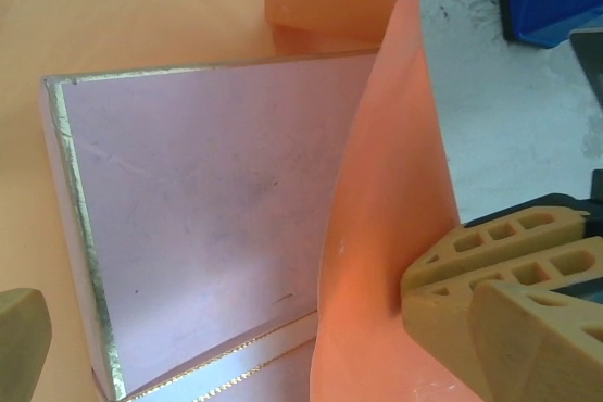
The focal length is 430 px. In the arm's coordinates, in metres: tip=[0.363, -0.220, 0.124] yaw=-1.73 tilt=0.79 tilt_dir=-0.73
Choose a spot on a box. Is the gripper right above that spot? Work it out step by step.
Box: pixel (196, 172)
Going straight down, the gripper lands at: (201, 286)
Gap right in the image ≈ -0.003 m
Gap up in the image ≈ 0.032 m
Image right, in the arm's axes = (cos(yaw), sin(yaw)) = (cos(-1.73), sin(-1.73)) = (-0.159, -0.987)
Image up, in the arm's axes = (-sin(yaw), cos(yaw)) = (0.987, -0.159)
Move = gap right × image right + gap up × image up = -0.003 × (-0.159, -0.987) + 0.032 × (0.987, -0.159) = (0.032, -0.002) m
Target = tip + move = (0.363, -0.220) + (0.032, -0.002) = (0.395, -0.222) m
Length of the move = √(0.032² + (-0.002)²) = 0.032 m
Lined up (within 0.02 m)? 0.032 ≥ 0.02, so no
